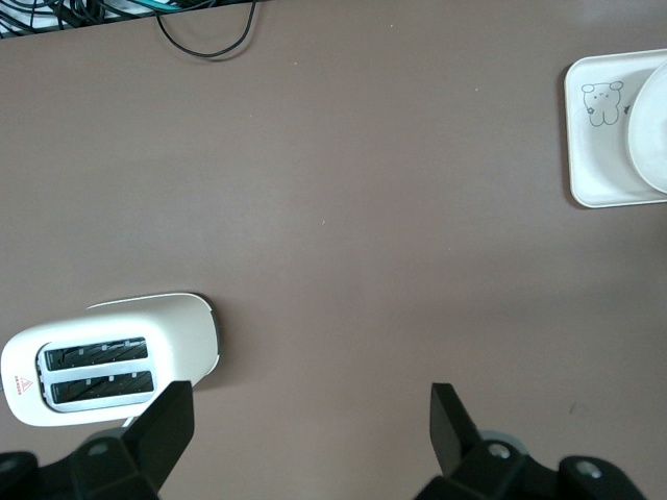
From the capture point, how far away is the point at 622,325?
2.007ft

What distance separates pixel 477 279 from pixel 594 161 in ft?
0.805

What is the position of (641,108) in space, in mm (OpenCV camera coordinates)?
(451, -216, 592)

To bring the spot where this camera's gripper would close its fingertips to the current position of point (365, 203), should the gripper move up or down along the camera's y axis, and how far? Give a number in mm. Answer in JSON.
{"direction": "up", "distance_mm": 140}

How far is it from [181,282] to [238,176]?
189mm

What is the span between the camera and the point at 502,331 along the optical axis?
619 mm

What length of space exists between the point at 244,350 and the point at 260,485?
22.2 centimetres

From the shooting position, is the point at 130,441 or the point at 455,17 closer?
the point at 130,441

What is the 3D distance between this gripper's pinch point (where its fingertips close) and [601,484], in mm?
102

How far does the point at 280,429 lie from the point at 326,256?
0.935ft

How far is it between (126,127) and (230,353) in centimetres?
39.1

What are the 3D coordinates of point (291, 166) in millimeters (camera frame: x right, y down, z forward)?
(-70, -136, 621)

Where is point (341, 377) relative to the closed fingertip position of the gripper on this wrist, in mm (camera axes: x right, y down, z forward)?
(17, 131, 468)

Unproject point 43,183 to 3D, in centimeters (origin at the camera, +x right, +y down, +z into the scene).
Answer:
(-46.7, -11.3, 63.7)

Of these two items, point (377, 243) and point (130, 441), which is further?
point (377, 243)

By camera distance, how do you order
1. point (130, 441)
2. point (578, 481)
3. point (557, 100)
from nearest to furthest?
point (578, 481) → point (130, 441) → point (557, 100)

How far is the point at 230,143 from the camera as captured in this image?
623 millimetres

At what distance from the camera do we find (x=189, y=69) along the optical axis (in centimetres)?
62.1

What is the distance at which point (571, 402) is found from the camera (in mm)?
620

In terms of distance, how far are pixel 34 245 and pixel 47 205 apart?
0.067 meters

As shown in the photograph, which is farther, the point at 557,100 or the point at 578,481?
the point at 557,100

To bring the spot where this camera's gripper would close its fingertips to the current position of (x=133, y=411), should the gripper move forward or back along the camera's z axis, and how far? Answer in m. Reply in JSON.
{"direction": "forward", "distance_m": 0.325}

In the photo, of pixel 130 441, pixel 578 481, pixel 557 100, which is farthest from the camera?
pixel 557 100

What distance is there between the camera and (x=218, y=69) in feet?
2.031

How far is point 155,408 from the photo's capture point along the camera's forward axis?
127mm

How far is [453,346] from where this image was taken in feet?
2.045

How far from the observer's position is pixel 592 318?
0.613 m
